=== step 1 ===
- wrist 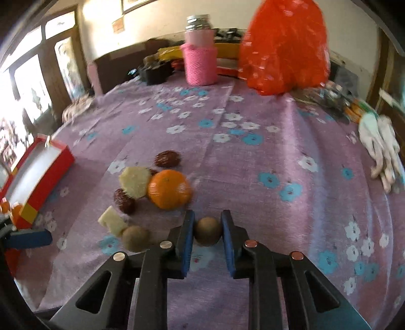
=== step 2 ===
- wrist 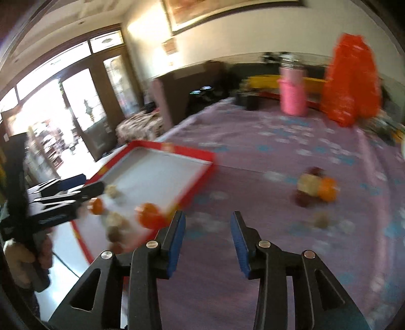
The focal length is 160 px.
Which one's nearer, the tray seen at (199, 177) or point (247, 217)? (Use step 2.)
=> point (247, 217)
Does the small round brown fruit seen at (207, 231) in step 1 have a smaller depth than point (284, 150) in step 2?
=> yes
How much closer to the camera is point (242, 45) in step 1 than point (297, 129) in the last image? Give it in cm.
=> 8.2 cm
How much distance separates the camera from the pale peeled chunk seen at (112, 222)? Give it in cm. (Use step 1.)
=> 10.5 cm
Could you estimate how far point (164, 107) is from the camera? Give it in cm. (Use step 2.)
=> 133.5 cm
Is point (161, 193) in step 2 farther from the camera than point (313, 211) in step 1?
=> yes
